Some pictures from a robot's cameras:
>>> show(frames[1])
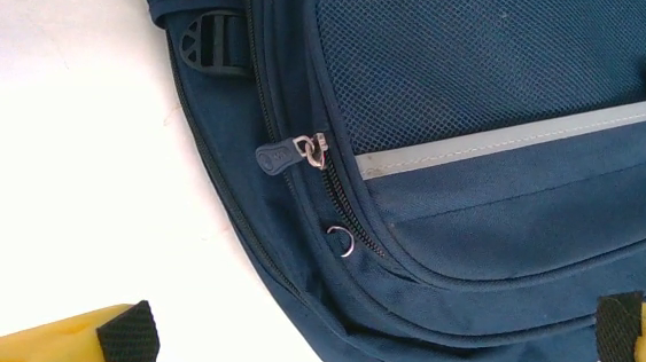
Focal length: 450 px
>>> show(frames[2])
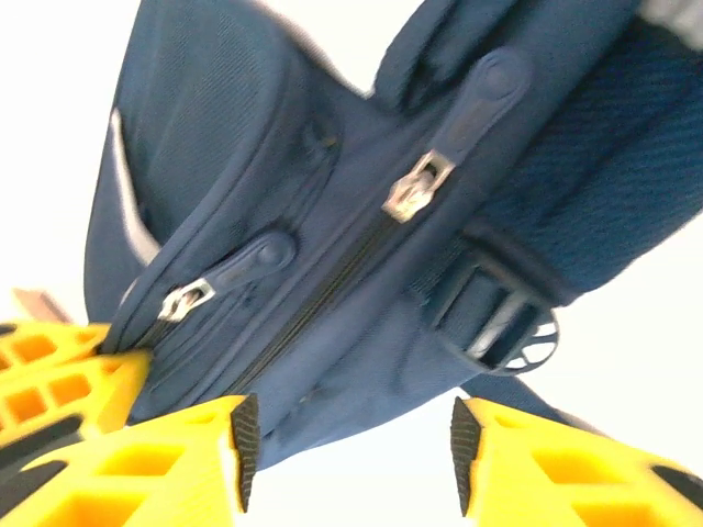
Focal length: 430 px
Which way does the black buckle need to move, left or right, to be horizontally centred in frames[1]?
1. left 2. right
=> 2. right
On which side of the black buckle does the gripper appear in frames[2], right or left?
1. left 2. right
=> 1. left
